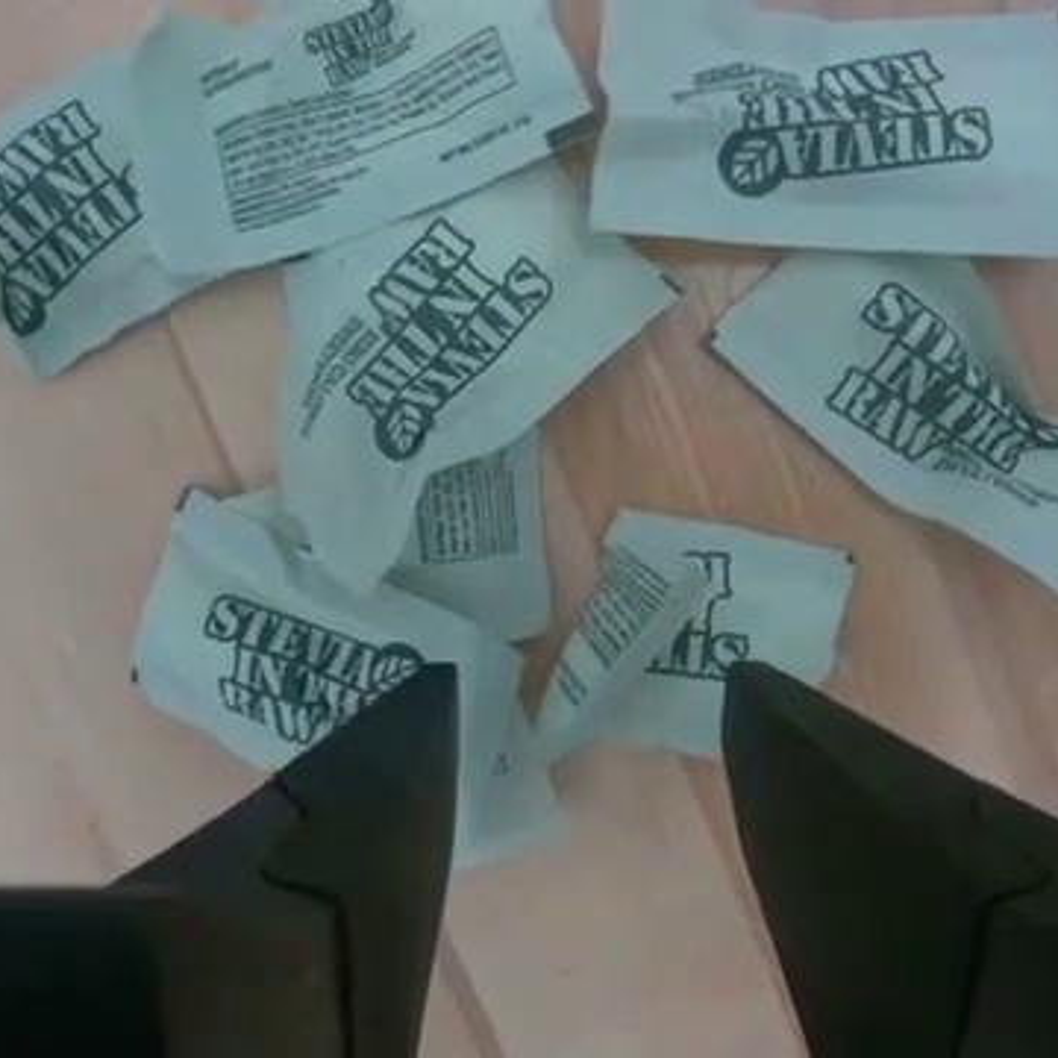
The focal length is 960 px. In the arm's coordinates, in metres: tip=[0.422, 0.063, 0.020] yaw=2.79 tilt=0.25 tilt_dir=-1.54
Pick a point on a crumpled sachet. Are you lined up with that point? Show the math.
Crumpled sachet: pixel (703, 624)
Going straight down, the gripper lands at: (595, 639)
Error right in the picture ≈ 0.015 m
Error up in the picture ≈ 0.002 m
Picture right, in the arm's axes = (cos(yaw), sin(yaw)) = (cos(2.79), sin(2.79)) = (-0.939, 0.344)
Picture up, in the arm's axes = (-sin(yaw), cos(yaw)) = (-0.344, -0.939)
Move = error right × picture right + error up × picture up = 0.015 × (-0.939, 0.344) + 0.002 × (-0.344, -0.939) = (-0.015, 0.003) m
Goal = tip + move = (0.422, 0.063) + (-0.015, 0.003) = (0.407, 0.066) m
Distance to move = √((-0.015)² + 0.003²) = 0.015 m
Lined up (within 0.02 m)? 0.015 < 0.02, so yes
